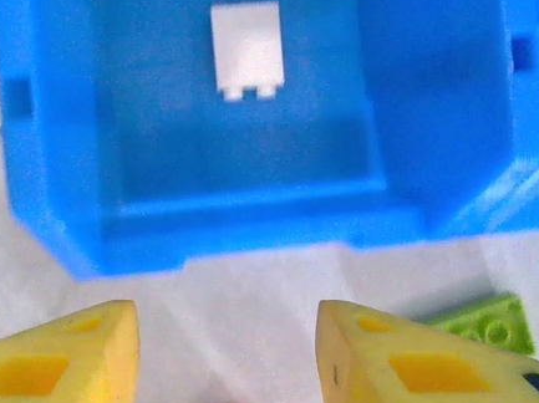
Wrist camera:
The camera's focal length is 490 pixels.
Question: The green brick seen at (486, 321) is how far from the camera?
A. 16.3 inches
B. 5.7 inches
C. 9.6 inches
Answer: C

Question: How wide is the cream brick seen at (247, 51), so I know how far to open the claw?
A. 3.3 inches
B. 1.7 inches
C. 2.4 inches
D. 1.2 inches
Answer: D

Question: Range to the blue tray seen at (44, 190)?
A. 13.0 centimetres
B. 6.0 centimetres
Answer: A

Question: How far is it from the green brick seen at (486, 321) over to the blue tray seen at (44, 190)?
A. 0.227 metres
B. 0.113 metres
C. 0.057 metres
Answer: A

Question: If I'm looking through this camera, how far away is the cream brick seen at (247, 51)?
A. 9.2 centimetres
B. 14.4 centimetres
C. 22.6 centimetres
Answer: C

